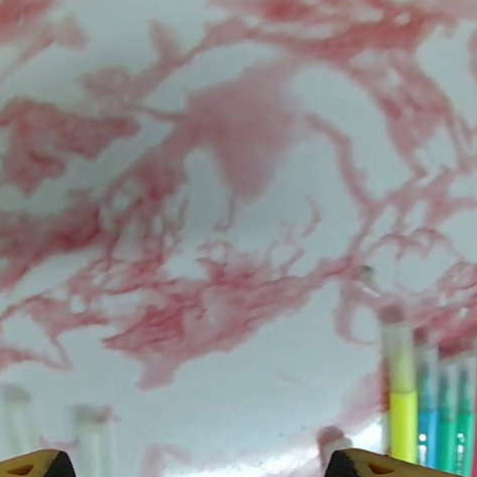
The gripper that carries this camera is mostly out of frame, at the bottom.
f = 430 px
[INFO] the yellow pen at x=398, y=336 left/right of gripper: Right.
[INFO] the yellow pen at x=398, y=336 forward distance from tips along the approach axis: 98 mm.
[INFO] end effector lateral offset to the teal pen at x=448, y=381: 133 mm right.
[INFO] the separate green pen at x=467, y=366 side-to-side offset from the fingertips: 147 mm right.
[INFO] remaining stroke from fingertips to the separate green pen at x=467, y=366: 91 mm.
[INFO] axial distance tip to the teal pen at x=448, y=381: 86 mm.
